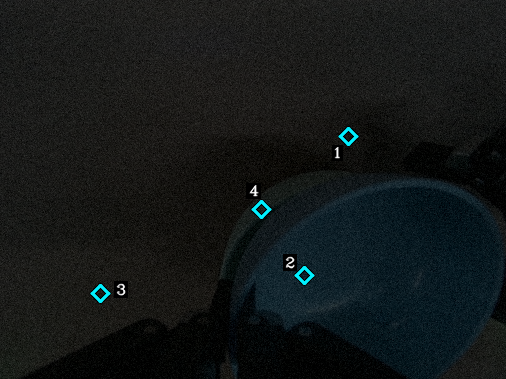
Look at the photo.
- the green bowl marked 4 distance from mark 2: 2.0 in
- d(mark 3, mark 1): 8.8 in
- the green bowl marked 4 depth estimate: 6.3 in
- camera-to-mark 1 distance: 7.8 in
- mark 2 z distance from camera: 7.0 in
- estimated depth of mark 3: 9.6 in
